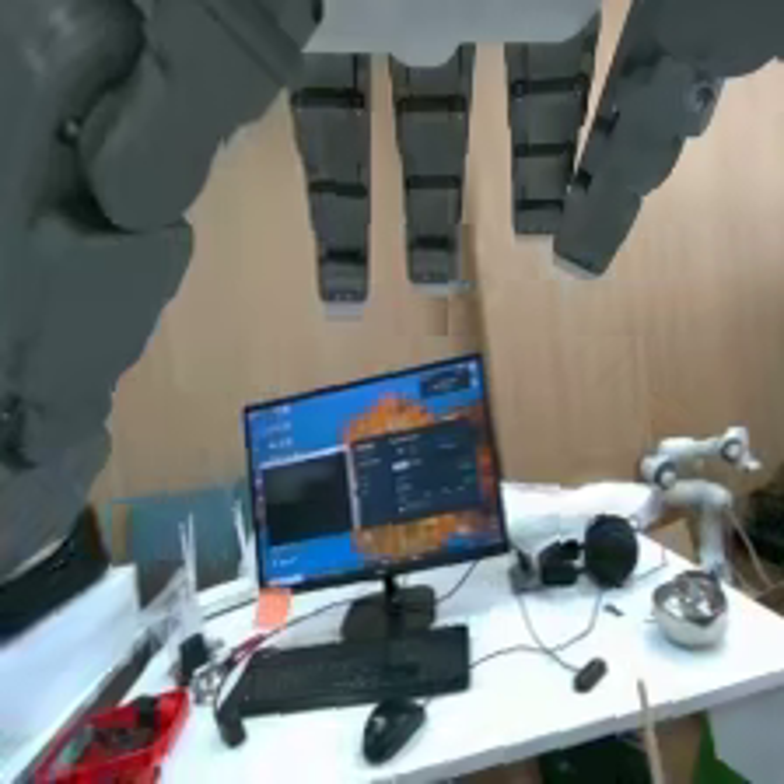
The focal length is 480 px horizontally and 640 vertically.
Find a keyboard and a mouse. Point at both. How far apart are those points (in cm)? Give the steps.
Keyboard: pixel (432, 663), depth ≈ 82.6 cm
Mouse: pixel (393, 722), depth ≈ 68.2 cm
Offset across the image ≈ 6.5 cm
Depth offset = 82.6 - 68.2 = 14.4 cm
Distance = sqrt(offset across the image^2 + depth offset^2) = sqrt(6.5^2 + 14.4^2) = 15.8 cm
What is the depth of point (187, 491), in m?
2.546
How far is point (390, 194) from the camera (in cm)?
261.0
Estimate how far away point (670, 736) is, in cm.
163.2
